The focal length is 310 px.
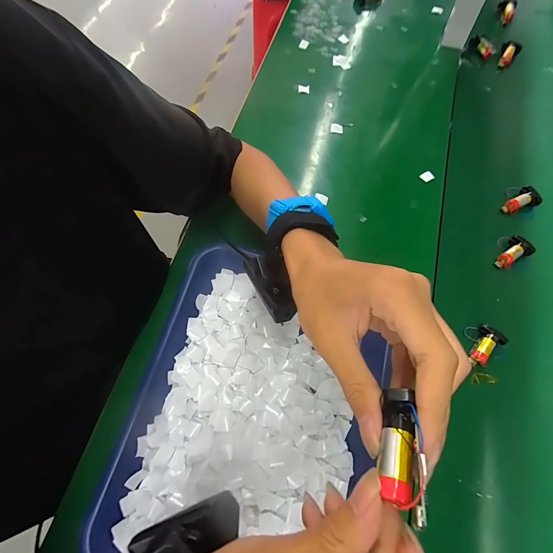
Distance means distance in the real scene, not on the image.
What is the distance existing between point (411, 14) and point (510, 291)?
23.55 inches

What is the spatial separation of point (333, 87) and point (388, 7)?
27.1cm

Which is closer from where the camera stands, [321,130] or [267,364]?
[267,364]

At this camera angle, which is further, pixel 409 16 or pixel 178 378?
pixel 409 16

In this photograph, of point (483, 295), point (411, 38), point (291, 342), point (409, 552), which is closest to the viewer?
point (409, 552)

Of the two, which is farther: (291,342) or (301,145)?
(301,145)

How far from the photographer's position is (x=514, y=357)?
1.208 ft

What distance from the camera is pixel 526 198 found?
0.443 m

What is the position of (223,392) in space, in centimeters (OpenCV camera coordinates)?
(-5.8, 12.8, 34.3)

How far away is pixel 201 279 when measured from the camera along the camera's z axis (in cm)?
39.0

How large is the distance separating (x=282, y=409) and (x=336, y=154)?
37.8cm

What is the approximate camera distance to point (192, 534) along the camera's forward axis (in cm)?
19.0

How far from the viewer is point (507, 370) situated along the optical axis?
1.183 feet

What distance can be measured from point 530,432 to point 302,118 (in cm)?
52.9

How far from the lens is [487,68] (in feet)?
1.931

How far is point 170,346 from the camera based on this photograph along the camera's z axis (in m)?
0.356

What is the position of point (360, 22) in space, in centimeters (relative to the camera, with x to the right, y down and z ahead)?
(16.7, -50.3, 62.0)

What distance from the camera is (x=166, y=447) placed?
12.62 inches

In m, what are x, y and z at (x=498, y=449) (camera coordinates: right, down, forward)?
(0.247, 0.194, 0.335)

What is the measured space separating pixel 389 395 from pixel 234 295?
265mm

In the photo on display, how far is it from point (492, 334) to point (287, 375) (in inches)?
9.86

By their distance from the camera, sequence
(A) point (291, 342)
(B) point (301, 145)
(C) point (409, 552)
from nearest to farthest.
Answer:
(C) point (409, 552) → (A) point (291, 342) → (B) point (301, 145)

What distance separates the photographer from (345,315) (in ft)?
0.587
